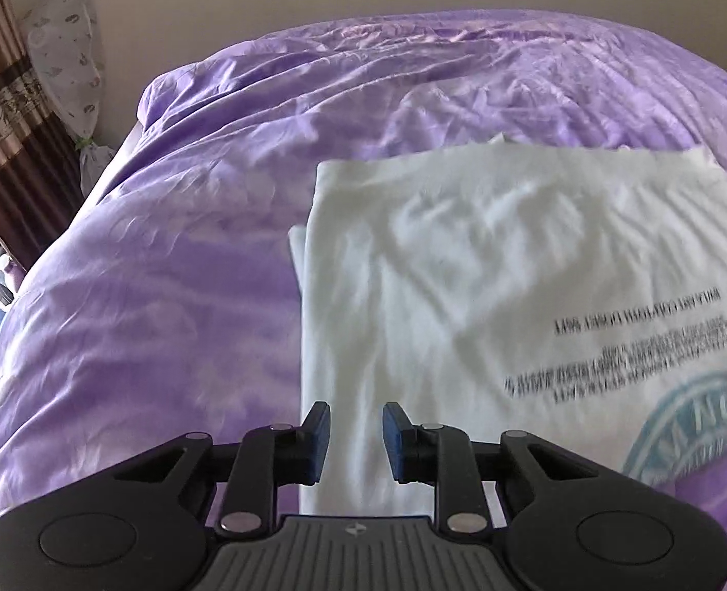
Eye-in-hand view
distance from camera to the spot at pixel (222,102)?
(A) 30 centimeters (B) 65 centimeters (C) 44 centimeters
=> (C) 44 centimeters
what depth is the crumpled purple duvet at (158,295) at
(A) 14 centimeters (B) 8 centimeters (C) 26 centimeters (D) 5 centimeters
=> (C) 26 centimeters
i need the depth for the spot at pixel (391,111)
(A) 41 centimeters (B) 10 centimeters (C) 20 centimeters
=> (A) 41 centimeters
Please tell me the depth of the spot at pixel (508,116) as seen from the camera.
(A) 19 centimeters (B) 39 centimeters
=> (B) 39 centimeters
What's the z-distance of the spot at pixel (484,335) from the camera?
(A) 12 centimeters (B) 23 centimeters
=> (B) 23 centimeters
